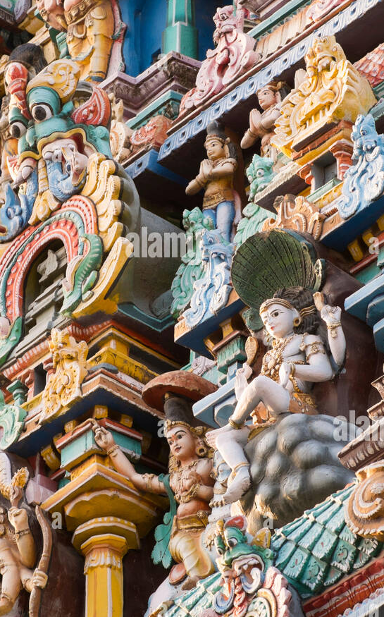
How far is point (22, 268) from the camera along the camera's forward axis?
75.3ft

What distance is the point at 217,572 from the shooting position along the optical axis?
19.1m

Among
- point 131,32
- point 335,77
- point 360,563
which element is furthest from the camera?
point 131,32

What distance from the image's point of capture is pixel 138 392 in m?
21.8

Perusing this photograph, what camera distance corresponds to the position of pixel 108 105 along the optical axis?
2353 centimetres

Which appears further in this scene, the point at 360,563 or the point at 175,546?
the point at 175,546

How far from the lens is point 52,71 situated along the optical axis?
23.6 meters

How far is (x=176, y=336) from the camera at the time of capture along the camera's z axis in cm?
2119

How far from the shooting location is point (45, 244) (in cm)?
2284

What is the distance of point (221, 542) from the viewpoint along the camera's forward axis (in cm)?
1784

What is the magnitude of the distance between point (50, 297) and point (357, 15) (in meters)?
3.94

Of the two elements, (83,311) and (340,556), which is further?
(83,311)

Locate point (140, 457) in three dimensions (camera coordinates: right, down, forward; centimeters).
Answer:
(-44, 128, 2165)

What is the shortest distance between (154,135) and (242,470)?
5499 mm

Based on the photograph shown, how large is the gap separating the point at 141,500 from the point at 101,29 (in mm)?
5785

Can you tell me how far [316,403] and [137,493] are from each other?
2.85 metres

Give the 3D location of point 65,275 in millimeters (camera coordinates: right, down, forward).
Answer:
(-1130, -295, 22424)

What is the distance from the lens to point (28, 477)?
22.0m

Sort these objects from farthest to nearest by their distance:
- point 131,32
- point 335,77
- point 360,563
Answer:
point 131,32, point 335,77, point 360,563

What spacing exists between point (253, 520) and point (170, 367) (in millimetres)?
3884

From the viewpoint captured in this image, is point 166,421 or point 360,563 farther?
point 166,421

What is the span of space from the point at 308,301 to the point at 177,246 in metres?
3.30

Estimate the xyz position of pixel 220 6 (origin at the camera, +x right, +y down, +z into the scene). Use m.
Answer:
(0.28, -3.00, 25.02)
